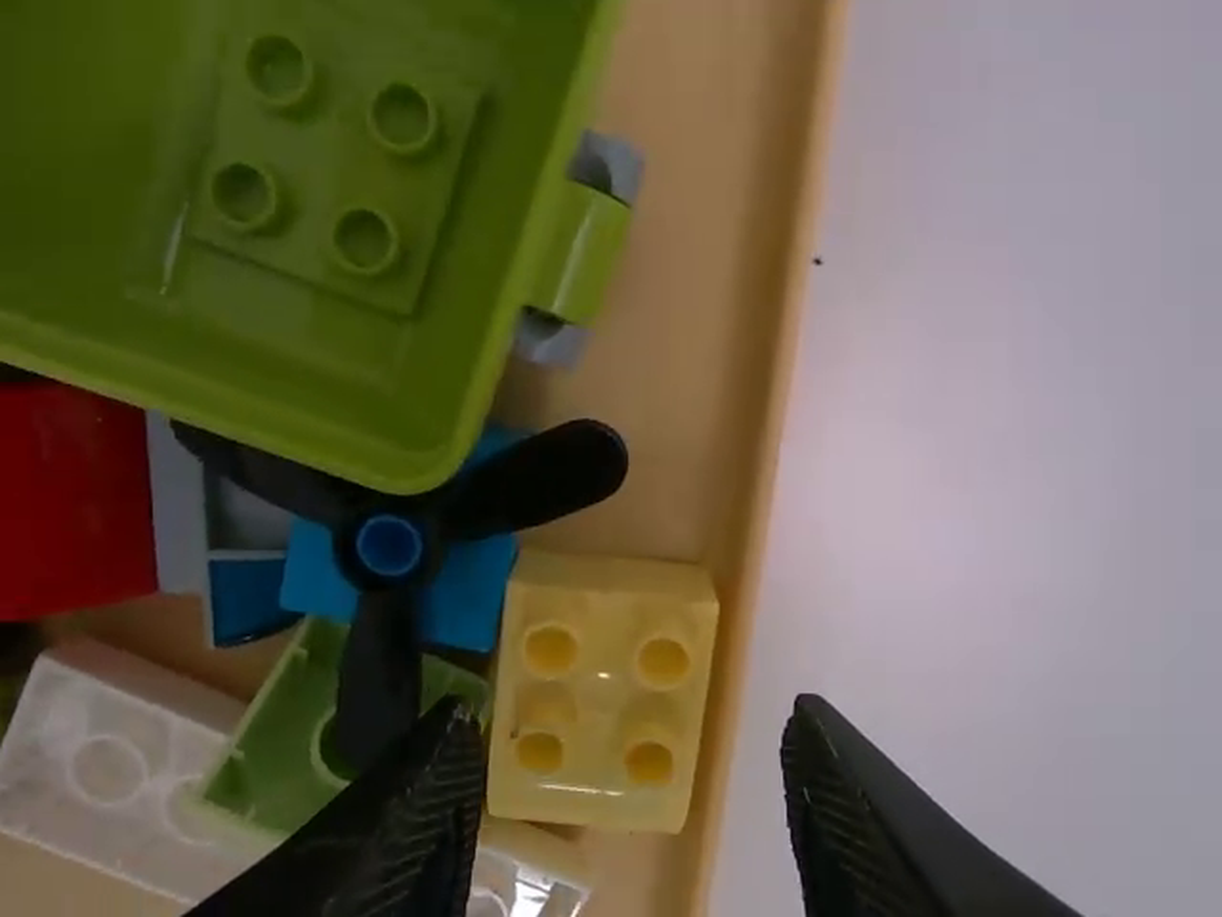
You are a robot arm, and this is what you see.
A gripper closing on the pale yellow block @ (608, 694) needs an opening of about 1.3 in.
